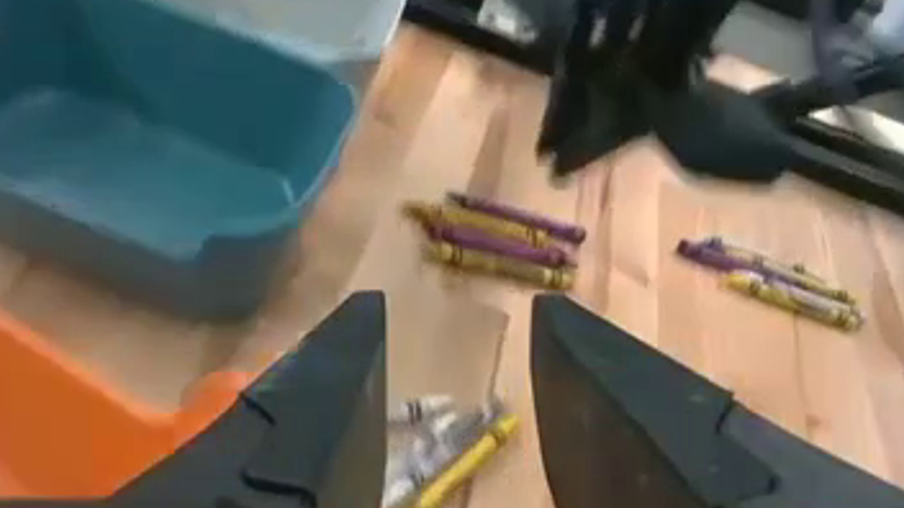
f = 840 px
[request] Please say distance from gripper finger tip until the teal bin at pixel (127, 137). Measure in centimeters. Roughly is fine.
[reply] 40 centimetres.
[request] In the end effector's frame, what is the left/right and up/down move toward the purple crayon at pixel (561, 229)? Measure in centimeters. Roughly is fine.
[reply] 10 centimetres to the right, 15 centimetres down.
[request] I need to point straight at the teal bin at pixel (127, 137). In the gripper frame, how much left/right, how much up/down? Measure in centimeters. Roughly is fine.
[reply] 16 centimetres to the left, 8 centimetres down.
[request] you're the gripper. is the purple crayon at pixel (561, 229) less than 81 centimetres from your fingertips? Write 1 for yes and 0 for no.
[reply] 1
